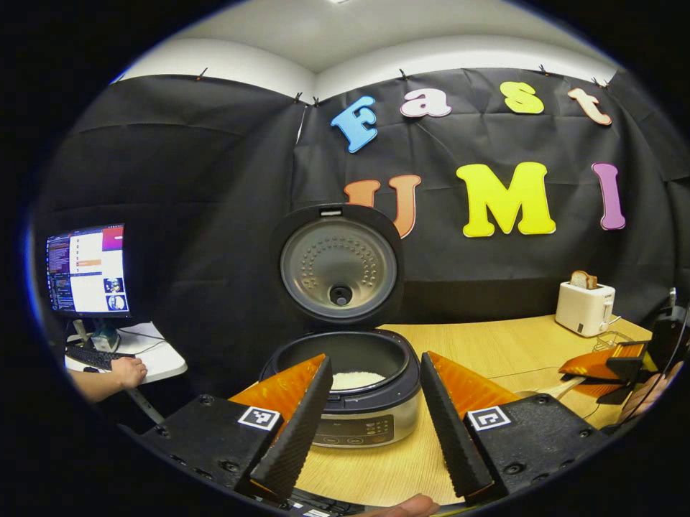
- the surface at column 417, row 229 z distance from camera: 73.4 centimetres
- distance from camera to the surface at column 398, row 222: 76.9 centimetres
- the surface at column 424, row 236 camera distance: 72.2 centimetres
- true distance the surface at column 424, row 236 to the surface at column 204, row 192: 87.0 centimetres
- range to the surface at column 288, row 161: 100.6 centimetres
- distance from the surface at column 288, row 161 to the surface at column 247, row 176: 23.3 centimetres
